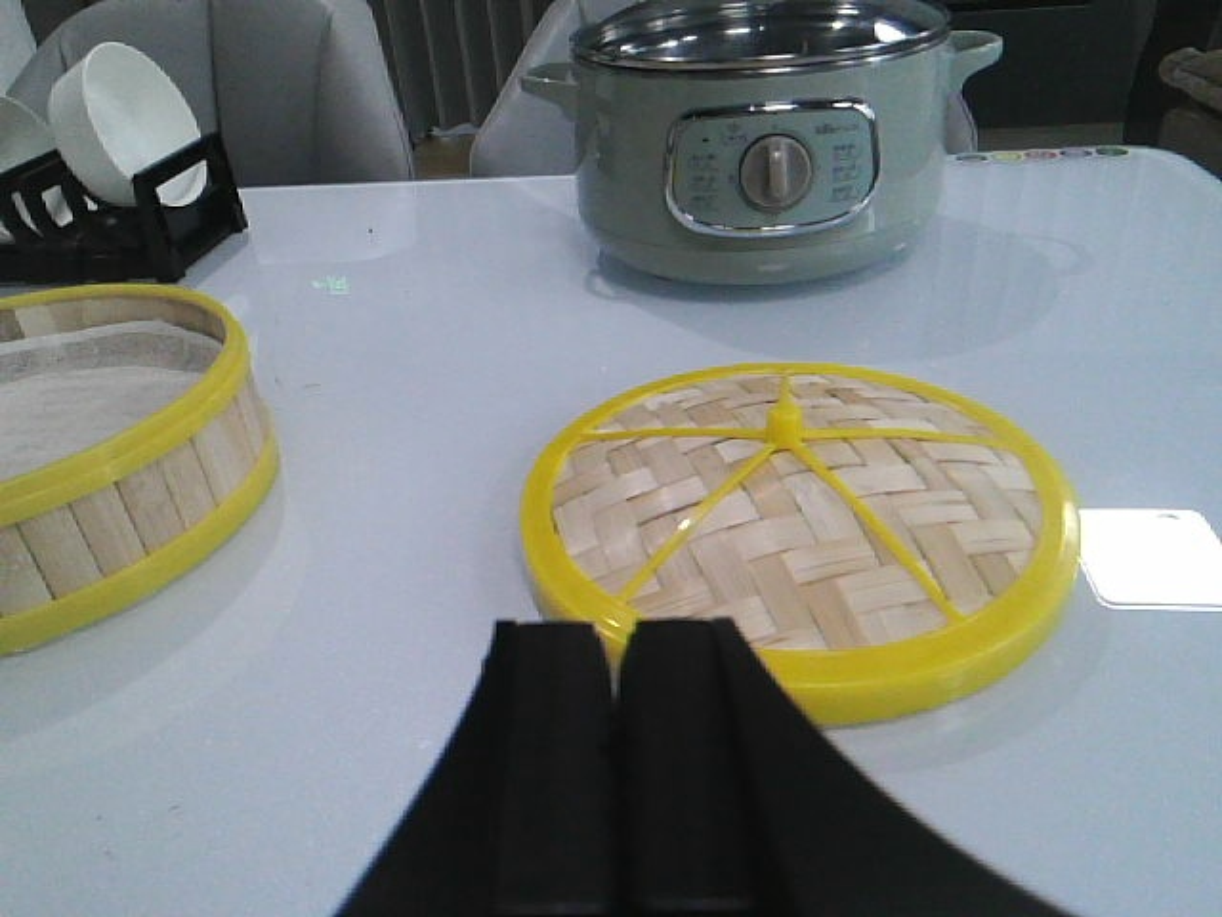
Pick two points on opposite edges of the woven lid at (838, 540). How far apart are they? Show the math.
Physical span ≈ 21.2 cm
Edge pixels: (553, 443), (1057, 615)
Span in pixels = √((1057 − 553)² + (615 − 443)²) = 533 px
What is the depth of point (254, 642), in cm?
35.8
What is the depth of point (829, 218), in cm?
54.1
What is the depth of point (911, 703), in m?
0.303
